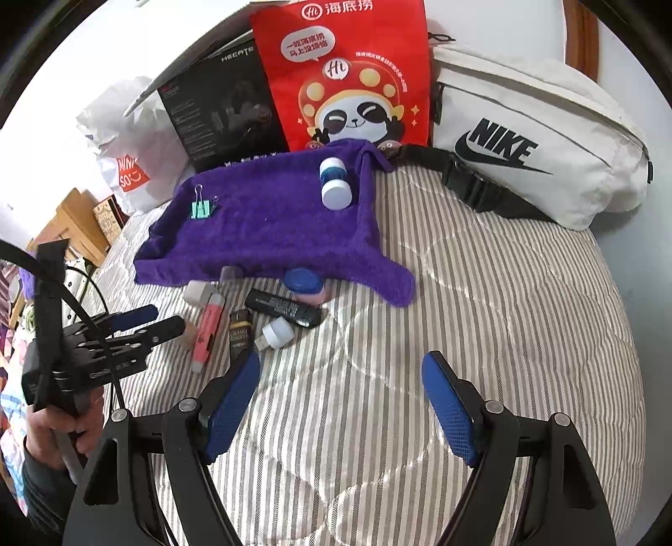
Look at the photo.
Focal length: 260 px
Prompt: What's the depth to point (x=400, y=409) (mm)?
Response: Around 179 mm.

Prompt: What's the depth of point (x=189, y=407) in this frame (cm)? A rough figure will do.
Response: I'd say 7 cm.

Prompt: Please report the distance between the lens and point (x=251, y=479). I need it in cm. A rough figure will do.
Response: Point (x=251, y=479) sits about 16 cm away.

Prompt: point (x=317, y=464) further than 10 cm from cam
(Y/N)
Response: Y

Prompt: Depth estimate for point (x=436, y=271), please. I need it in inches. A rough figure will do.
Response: 10 in from the camera.

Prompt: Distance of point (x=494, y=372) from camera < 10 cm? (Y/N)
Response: N

